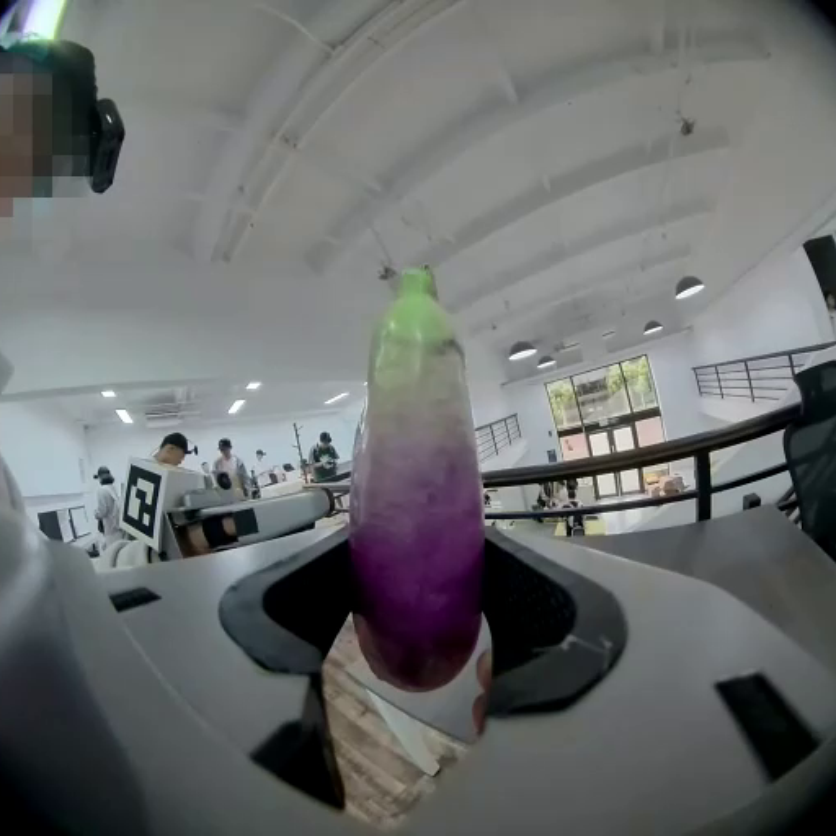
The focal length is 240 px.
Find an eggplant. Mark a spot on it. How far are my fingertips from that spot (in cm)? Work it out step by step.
Where the fingertips would meet: at (406, 519), depth ≈ 10.7 cm
Eggplant: at (415, 492), depth ≈ 8.0 cm
Ahead = object depth - fingertip depth = 8.0 - 10.7 = -2.7 cm
Right of the fingertips ≈ 0.5 cm
Down from the fingertips ≈ -2.3 cm
Straight-line distance = sqrt(ahead^2 + right^2 + down^2) = sqrt((-2.7)^2 + 0.5^2 + (-2.3)^2) = 3.6 cm
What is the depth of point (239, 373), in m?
2.221
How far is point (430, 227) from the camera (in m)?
3.111
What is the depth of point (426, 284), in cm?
9.9
